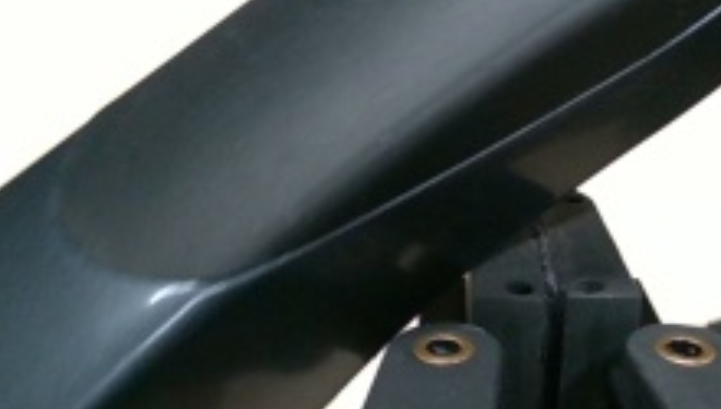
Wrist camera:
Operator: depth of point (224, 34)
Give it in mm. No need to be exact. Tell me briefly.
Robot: Estimated at 89 mm.
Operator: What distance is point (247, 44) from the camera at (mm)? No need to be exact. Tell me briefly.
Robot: 87 mm from the camera.
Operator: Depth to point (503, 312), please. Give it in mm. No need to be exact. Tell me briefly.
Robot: Somewhere near 82 mm.
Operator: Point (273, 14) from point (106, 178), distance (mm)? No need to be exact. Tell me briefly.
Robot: Best guess: 27 mm.
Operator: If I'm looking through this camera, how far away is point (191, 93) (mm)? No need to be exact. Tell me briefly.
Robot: 88 mm from the camera.
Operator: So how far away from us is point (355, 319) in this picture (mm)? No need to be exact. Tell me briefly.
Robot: Maybe 82 mm.
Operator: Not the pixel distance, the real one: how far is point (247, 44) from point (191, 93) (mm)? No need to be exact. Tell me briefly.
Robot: Approximately 9 mm.
